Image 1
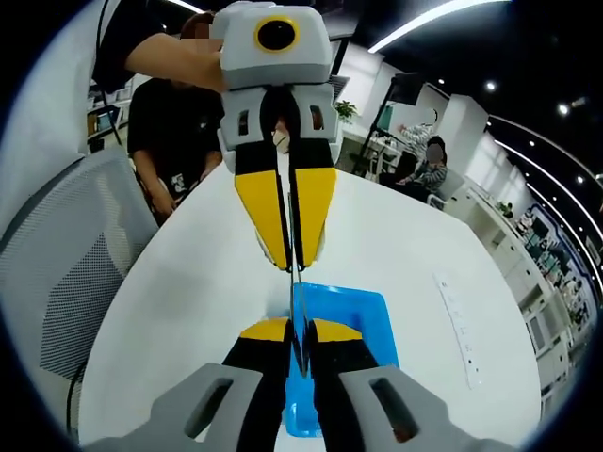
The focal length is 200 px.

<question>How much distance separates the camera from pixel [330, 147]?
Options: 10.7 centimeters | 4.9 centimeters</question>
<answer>10.7 centimeters</answer>
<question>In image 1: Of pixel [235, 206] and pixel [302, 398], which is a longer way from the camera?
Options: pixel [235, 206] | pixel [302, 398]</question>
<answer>pixel [235, 206]</answer>
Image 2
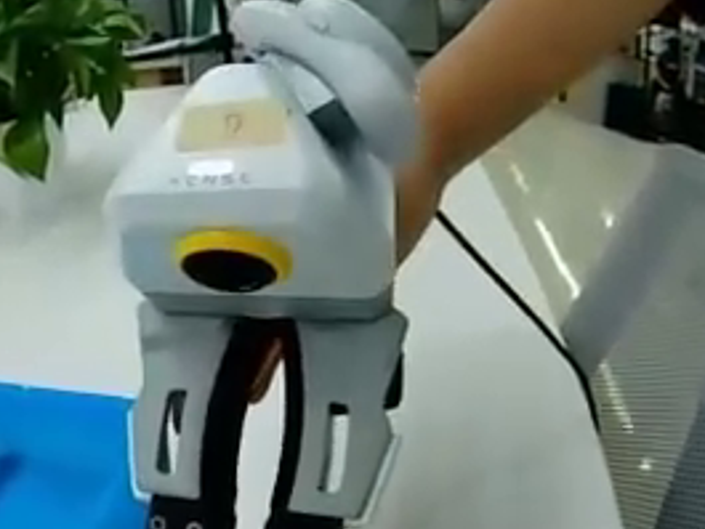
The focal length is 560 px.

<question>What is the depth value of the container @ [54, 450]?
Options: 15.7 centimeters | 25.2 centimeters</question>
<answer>25.2 centimeters</answer>
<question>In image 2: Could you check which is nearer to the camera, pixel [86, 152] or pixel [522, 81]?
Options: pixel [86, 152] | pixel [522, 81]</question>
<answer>pixel [522, 81]</answer>
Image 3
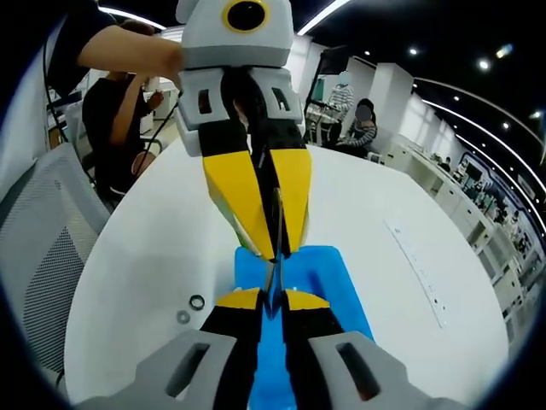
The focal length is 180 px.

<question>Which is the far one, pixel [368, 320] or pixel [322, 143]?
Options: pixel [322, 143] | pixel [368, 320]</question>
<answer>pixel [322, 143]</answer>
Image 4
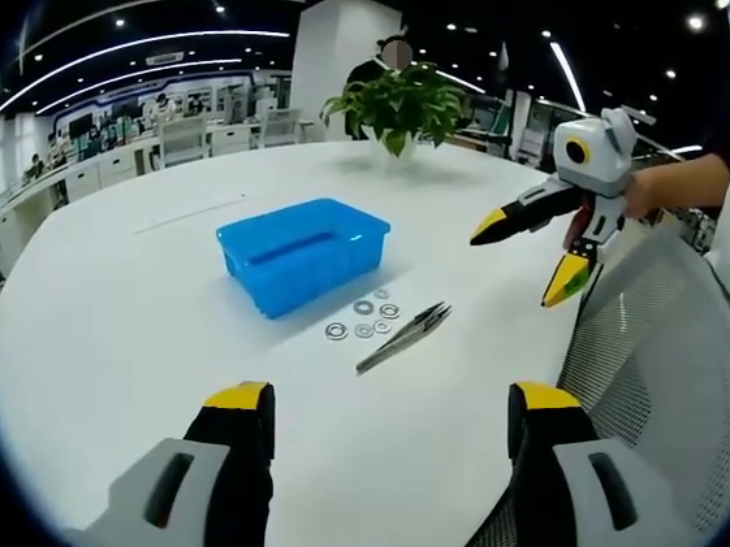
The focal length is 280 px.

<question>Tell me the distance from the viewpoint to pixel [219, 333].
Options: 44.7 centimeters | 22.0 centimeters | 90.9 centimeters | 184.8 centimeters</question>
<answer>22.0 centimeters</answer>
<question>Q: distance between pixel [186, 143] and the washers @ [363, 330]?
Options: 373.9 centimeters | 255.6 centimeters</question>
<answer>255.6 centimeters</answer>
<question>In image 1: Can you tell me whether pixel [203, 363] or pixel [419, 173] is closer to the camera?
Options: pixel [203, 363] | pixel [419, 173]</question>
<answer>pixel [203, 363]</answer>
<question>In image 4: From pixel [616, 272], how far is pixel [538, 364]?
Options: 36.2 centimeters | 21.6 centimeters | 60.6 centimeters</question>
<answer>21.6 centimeters</answer>
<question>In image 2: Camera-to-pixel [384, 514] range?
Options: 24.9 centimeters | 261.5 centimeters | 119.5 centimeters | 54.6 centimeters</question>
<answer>24.9 centimeters</answer>
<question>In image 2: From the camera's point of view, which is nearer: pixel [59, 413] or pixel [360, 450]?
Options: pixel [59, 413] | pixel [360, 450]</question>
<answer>pixel [360, 450]</answer>
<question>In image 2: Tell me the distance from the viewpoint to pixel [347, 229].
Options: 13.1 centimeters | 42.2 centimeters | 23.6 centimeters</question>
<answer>13.1 centimeters</answer>
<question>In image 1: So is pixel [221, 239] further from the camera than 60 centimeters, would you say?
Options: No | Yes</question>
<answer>No</answer>
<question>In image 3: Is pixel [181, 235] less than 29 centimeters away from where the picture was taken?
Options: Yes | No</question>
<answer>Yes</answer>
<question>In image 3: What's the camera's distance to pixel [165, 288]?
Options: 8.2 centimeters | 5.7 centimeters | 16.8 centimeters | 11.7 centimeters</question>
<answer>16.8 centimeters</answer>
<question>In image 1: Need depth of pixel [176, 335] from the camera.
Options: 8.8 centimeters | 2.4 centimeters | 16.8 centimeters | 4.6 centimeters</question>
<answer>16.8 centimeters</answer>
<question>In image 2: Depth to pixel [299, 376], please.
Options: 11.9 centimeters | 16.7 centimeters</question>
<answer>16.7 centimeters</answer>
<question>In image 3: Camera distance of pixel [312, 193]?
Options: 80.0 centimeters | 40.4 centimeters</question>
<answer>40.4 centimeters</answer>
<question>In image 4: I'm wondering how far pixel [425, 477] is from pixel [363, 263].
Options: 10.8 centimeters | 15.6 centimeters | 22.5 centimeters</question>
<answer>22.5 centimeters</answer>
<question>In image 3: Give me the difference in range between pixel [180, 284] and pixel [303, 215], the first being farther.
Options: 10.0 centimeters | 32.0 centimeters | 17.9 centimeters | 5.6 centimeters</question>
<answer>10.0 centimeters</answer>
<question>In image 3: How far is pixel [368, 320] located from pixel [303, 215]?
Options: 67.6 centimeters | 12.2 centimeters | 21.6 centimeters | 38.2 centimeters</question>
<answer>21.6 centimeters</answer>
